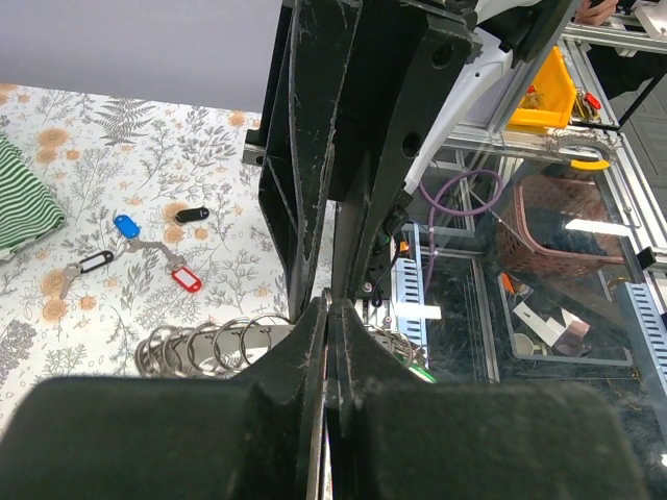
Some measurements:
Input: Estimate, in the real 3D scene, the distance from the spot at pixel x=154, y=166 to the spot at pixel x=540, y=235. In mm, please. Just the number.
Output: 646
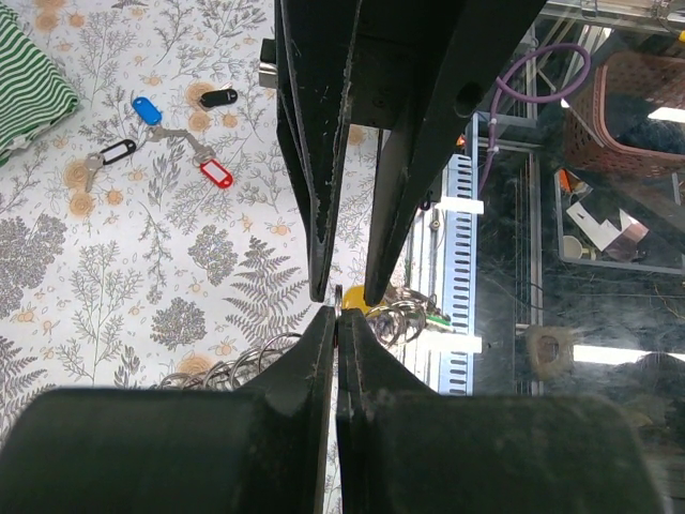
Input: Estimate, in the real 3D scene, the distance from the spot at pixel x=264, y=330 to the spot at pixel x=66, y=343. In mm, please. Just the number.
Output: 219
